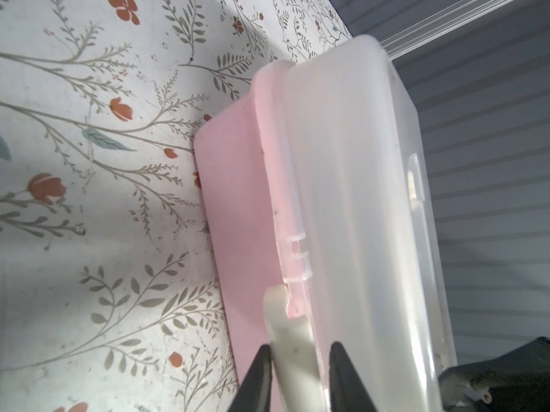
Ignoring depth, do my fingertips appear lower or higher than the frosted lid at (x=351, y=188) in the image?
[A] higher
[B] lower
[B]
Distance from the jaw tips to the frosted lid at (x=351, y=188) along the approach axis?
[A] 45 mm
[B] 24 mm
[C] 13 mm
[A]
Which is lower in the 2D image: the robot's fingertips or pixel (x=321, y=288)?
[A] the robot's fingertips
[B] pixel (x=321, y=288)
[A]
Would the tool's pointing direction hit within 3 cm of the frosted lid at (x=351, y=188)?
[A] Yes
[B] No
[B]
